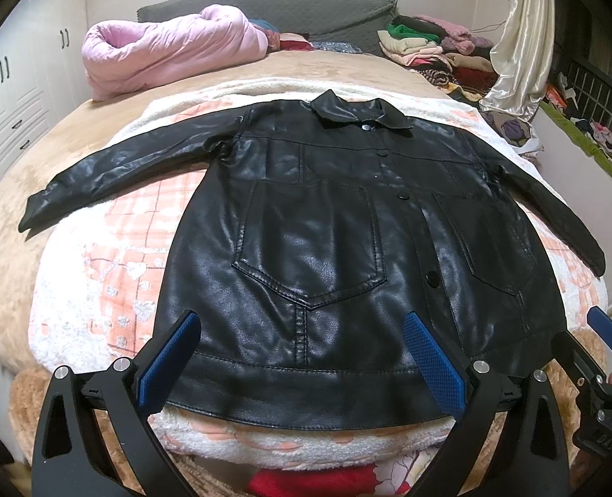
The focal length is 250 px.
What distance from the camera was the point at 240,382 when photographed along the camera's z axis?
150mm

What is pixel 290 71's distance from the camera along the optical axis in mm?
784

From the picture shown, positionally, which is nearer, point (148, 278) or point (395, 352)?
point (395, 352)

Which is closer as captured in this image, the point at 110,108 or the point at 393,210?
the point at 393,210

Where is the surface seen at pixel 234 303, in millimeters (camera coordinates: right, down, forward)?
(-56, 43, 187)

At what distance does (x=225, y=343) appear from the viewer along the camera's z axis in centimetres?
16.6

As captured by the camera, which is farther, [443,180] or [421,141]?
[421,141]

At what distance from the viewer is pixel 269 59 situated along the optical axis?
1.011m

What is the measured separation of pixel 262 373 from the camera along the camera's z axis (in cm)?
15.6

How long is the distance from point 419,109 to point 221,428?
29.60 inches

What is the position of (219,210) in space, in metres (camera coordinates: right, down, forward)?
(-0.089, -0.039, 0.242)

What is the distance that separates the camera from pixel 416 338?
0.102 metres

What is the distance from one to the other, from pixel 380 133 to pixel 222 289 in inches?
14.33

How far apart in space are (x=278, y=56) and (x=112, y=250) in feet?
4.478

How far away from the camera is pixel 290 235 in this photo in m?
0.231

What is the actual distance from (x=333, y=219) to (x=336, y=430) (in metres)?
0.190

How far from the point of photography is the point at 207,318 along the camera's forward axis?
0.577 ft

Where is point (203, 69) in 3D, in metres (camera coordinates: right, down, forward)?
(-0.438, -0.771, 0.792)

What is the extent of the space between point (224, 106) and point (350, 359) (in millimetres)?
550

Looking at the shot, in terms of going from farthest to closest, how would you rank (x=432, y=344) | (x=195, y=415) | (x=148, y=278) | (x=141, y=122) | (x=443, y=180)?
(x=141, y=122) > (x=443, y=180) > (x=148, y=278) > (x=195, y=415) > (x=432, y=344)

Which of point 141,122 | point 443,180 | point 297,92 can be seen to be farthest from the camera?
point 297,92

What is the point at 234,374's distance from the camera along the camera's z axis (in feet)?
0.500

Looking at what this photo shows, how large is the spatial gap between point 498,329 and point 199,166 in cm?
40.6
